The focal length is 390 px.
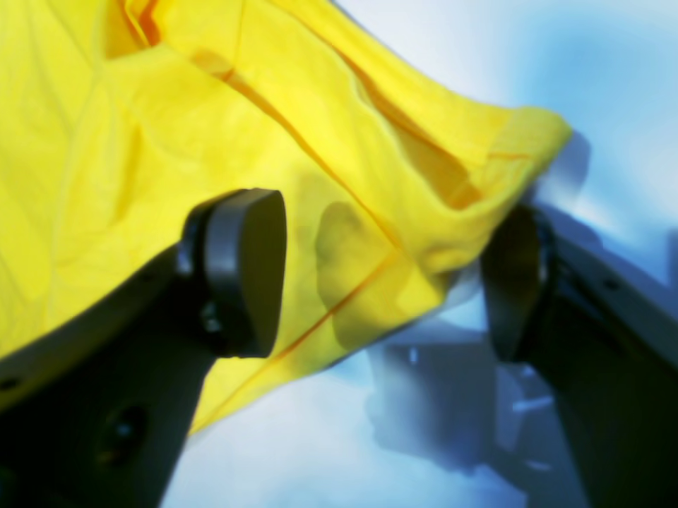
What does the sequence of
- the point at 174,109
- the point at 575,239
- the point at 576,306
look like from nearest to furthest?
the point at 576,306 < the point at 575,239 < the point at 174,109

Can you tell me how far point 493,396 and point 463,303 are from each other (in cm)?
3.3

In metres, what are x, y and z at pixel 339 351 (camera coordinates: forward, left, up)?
(0.140, -0.001, -0.035)

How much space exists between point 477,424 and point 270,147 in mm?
110

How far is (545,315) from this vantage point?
7.3 centimetres

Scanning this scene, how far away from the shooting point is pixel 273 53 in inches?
4.89

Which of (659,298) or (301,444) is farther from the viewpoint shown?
(301,444)

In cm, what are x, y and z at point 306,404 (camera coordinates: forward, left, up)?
(15.7, 1.2, -6.0)

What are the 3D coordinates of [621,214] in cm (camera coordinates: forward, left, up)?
(9.1, -7.1, 1.0)

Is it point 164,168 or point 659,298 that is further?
point 164,168

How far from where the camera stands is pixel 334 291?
0.119 meters

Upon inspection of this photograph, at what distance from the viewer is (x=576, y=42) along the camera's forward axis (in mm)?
90

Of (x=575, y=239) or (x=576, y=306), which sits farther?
(x=575, y=239)

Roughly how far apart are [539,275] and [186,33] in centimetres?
14.5

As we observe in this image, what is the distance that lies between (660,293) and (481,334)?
47 millimetres

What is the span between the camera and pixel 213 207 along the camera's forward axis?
85 mm

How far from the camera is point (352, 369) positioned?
14.2 cm

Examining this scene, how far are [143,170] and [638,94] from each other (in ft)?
0.502

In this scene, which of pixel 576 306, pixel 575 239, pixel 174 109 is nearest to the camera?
pixel 576 306

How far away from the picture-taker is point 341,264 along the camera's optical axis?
116 millimetres

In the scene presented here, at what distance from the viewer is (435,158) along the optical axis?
9.7cm

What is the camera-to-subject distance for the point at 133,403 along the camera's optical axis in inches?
2.68

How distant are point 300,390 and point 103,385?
10.3cm
